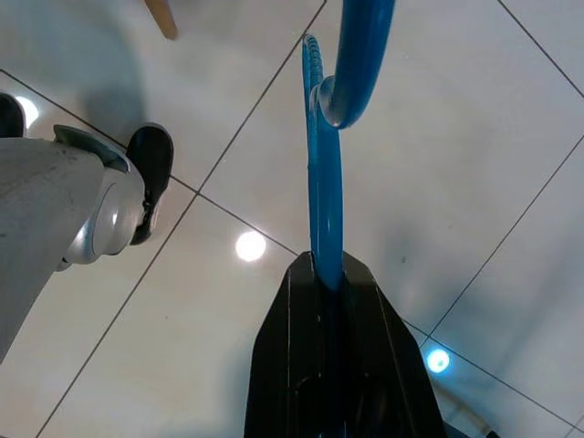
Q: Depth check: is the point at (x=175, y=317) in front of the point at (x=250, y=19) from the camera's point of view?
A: no
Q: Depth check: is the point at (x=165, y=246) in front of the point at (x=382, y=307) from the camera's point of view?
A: no
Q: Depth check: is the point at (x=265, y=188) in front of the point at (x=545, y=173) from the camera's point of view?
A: yes
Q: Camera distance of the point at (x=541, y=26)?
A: Approximately 26.2 in.
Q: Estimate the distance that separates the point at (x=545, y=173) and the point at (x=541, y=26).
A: Best guess: 10.9 in.
